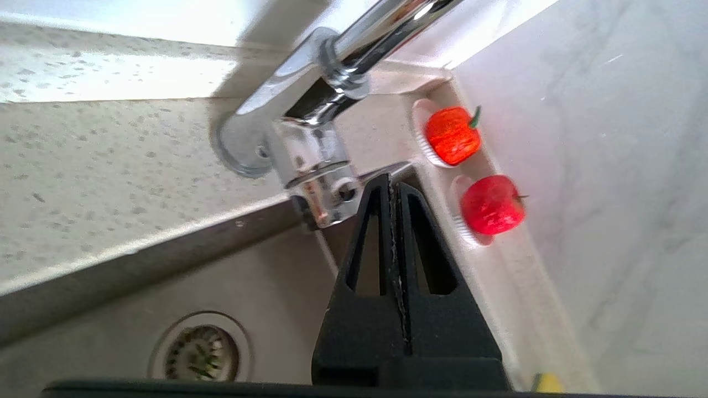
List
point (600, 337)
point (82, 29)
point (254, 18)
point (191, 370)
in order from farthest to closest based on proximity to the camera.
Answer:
point (600, 337) > point (191, 370) > point (254, 18) > point (82, 29)

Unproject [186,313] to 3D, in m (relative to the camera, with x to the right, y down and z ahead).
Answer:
(-0.193, 0.125, 0.411)

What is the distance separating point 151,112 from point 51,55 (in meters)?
0.067

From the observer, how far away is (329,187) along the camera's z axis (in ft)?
0.742

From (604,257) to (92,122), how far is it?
57.7 cm

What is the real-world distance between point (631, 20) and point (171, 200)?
52.0 centimetres

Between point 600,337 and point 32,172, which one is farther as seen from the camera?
point 600,337

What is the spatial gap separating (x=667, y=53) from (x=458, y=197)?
0.918 ft

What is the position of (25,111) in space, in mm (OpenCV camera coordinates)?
(-167, -47, 182)

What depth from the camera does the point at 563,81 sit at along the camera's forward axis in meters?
0.467

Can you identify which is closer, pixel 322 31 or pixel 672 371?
pixel 322 31

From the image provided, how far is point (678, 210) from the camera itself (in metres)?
0.430

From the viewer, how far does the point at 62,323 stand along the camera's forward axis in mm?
325

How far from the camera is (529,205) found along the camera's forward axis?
525mm

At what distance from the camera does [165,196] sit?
0.717 ft

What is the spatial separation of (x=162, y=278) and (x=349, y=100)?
0.981 feet

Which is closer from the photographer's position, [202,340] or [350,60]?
[350,60]

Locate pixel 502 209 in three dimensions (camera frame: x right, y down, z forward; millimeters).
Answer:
(193, 7, 469)

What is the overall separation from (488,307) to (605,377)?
230 mm

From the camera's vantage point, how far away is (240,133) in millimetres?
252

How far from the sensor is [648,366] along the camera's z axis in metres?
0.487

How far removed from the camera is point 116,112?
0.706 ft

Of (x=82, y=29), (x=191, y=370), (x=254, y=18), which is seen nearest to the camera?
(x=82, y=29)
